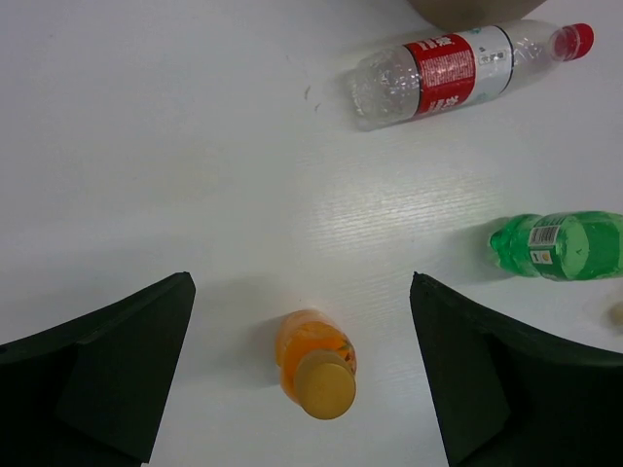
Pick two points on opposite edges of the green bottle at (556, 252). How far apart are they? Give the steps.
Physical size ≈ 5.4 cm
Edge pixels: (556, 213), (556, 280)
Size in pixels = 280 - 213 = 67 px
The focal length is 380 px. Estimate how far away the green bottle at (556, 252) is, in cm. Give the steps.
Distance = focal length × physical size / size in pixels = 380 × 5.4 / 67 = 30.6 cm
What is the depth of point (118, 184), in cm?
34.0
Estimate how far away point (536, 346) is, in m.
0.075
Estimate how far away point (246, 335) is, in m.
0.350
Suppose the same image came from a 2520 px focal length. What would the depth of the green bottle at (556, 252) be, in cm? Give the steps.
Distance = focal length × physical size / size in pixels = 2520 × 5.4 / 67 = 203.1 cm
